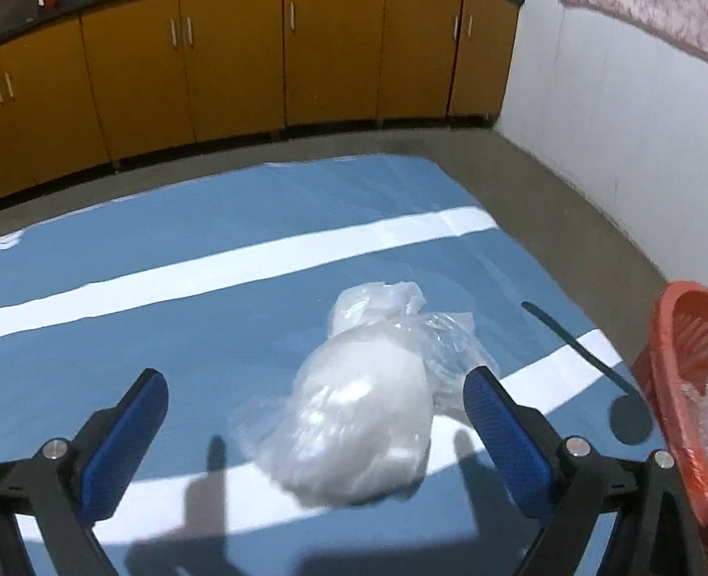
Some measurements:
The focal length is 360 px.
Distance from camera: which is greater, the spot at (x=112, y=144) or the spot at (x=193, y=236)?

the spot at (x=112, y=144)

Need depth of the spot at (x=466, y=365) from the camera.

144 mm

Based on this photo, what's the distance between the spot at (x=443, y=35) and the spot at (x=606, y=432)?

1635 mm

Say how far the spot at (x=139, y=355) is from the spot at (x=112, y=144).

1389 mm

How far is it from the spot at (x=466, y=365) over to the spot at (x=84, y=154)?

1543 mm

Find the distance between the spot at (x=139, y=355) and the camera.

159 mm

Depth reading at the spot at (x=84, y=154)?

1068 mm

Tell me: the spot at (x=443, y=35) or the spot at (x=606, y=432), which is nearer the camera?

the spot at (x=606, y=432)

